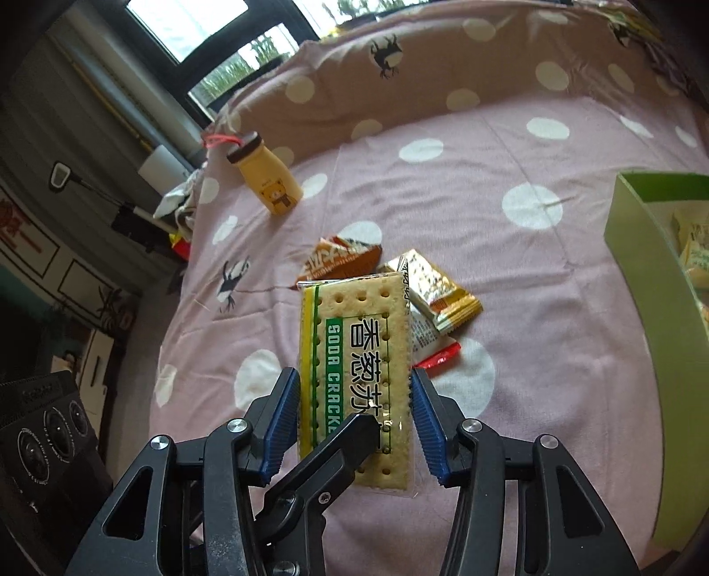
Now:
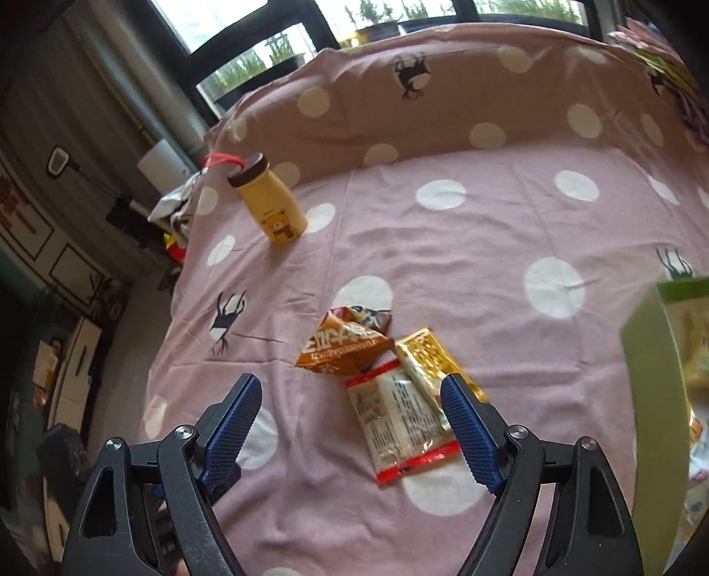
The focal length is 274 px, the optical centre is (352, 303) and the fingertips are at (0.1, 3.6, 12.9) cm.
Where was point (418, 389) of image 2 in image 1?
[410, 299]
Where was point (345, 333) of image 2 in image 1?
[335, 251]
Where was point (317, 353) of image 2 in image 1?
[312, 274]
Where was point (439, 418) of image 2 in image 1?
[433, 322]
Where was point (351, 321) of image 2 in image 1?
[341, 245]
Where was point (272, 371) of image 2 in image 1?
[275, 314]
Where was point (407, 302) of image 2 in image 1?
[395, 236]
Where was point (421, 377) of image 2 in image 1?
[411, 289]
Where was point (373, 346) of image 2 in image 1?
[361, 256]
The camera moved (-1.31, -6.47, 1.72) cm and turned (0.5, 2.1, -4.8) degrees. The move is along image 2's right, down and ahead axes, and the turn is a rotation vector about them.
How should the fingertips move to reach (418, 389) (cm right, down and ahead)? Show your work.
Same point in image 1: (410, 299)
Lens distortion: small
Without the rotation = (410, 299) rotated by (-0.5, -2.1, 4.8) degrees = (400, 306)
Shift in y = 306 - 389 = -83 px
Pixels from centre = 306 - 303 = 3 px
Depth = (focal length * move down - pixels from centre * move ahead) / shift = (274 * (-6.47) - 3 * 1.72) / (-83) = (-1772.78 - 5.16) / (-83) = -1777.94 / (-83) = 21.4 cm
Right of the camera ~ 5.5 cm
Down from the camera ~ 7.1 cm
Offset = (right, down, depth) - fingertips = (5.5, 7.1, 21.4) - (0.1, 3.6, 12.9) = (5.4, 3.5, 8.5) cm
Between the fingers? no
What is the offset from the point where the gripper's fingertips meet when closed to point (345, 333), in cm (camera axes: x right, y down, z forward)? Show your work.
Same point in image 1: (335, 251)
Lens distortion: small
Without the rotation = (335, 251) rotated by (-0.5, -2.1, 4.8) degrees = (329, 252)
Shift in y = 252 - 333 = -81 px
Pixels from centre = 252 - 303 = -51 px
Depth = (focal length * move down - pixels from centre * move ahead) / shift = (274 * (-6.47) - (-51) * 1.72) / (-81) = (-1772.78 - (-87.72)) / (-81) = -1685.06 / (-81) = 20.8 cm
Right of the camera = (x - centre x) * depth / focal length = (345 - 352) * 20.8 / 274 = -0.5 cm
Down from the camera = (y - centre y) * depth / focal length = (333 - 303) * 20.8 / 274 = 2.3 cm
Offset = (right, down, depth) - fingertips = (-0.5, 2.3, 20.8) - (0.1, 3.6, 12.9) = (-0.6, -1.3, 7.9) cm
Between the fingers? no
